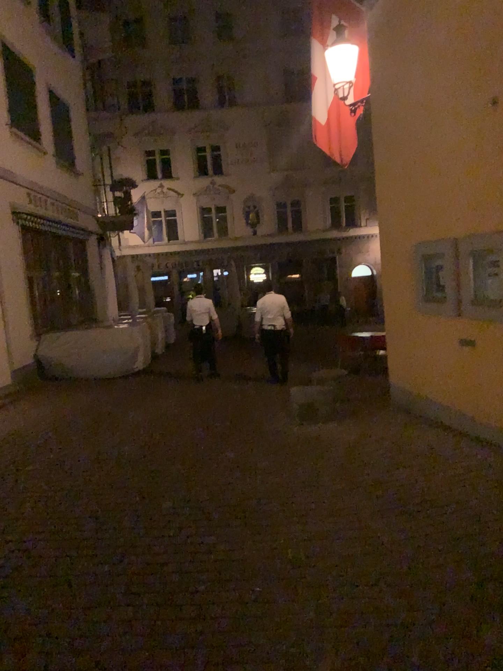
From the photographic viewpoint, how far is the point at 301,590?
2703 mm

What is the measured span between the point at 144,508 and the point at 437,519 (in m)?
1.91

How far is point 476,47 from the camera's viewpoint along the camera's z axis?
4.36 m

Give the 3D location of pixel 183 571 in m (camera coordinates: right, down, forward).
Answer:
(-0.35, 1.28, 2.94)

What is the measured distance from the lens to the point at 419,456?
14.8 feet

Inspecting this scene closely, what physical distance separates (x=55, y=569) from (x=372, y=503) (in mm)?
1988

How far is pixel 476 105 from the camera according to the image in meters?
4.46

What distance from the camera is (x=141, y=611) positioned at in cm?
261

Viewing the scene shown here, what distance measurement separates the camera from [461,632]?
2318 mm

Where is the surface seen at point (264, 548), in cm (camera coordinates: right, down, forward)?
(8, 125, 317)

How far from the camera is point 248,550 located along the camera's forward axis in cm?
314

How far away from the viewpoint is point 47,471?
4.64 meters

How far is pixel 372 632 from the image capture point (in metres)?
2.37

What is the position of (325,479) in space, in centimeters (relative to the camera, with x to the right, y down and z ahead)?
(56, 115, 422)
